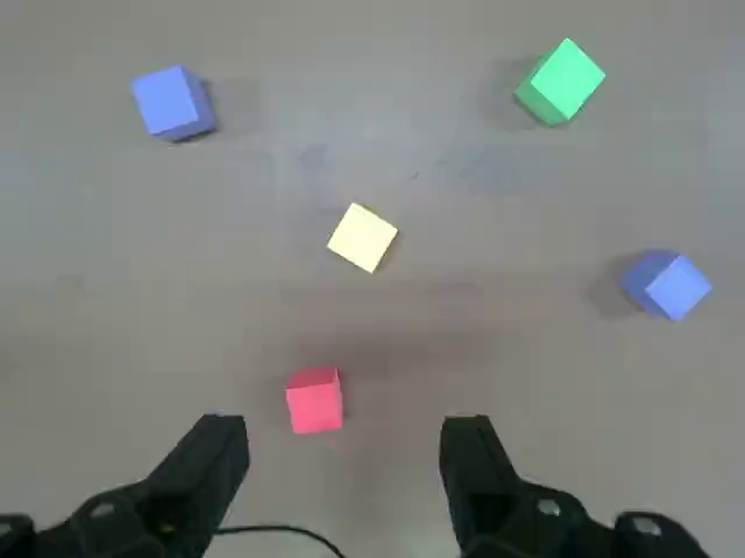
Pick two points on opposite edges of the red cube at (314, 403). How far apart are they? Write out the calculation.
Physical size ≈ 8.7 cm
Edge pixels: (311, 367), (317, 433)
Apparent size = √((317 - 311)² + (433 - 367)²) = 66 px
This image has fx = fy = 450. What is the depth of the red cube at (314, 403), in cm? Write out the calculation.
Distance = focal length × physical size / apparent size = 450 × 8.7 / 66 = 59.3 cm
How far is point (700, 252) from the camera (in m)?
0.59
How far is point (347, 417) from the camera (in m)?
0.63
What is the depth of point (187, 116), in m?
0.49
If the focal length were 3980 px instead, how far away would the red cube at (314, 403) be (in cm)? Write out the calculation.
Distance = focal length × physical size / apparent size = 3980 × 8.7 / 66 = 524.6 cm
